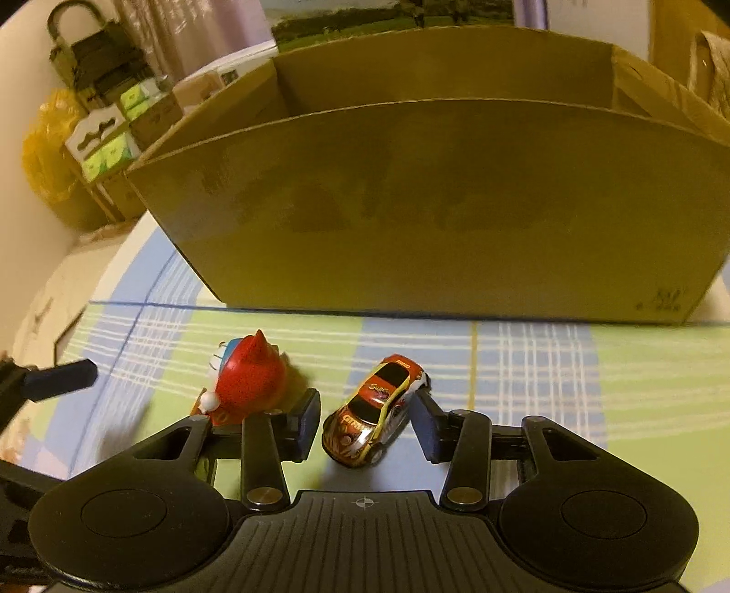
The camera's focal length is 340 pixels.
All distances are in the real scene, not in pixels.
The spot at (x=341, y=365) and the spot at (x=495, y=371) are 0.089 m apart.
The vector from the spot at (x=434, y=294) to the spot at (x=502, y=357) has a length of 0.053 m.
The distance from the camera to the spot at (x=210, y=86) comes out to 0.356 m.
Seen from the camera, the spot at (x=434, y=294) lies at a depth of 0.185 m.
From where the picture was taken, the spot at (x=502, y=357) is about 0.180 m away.
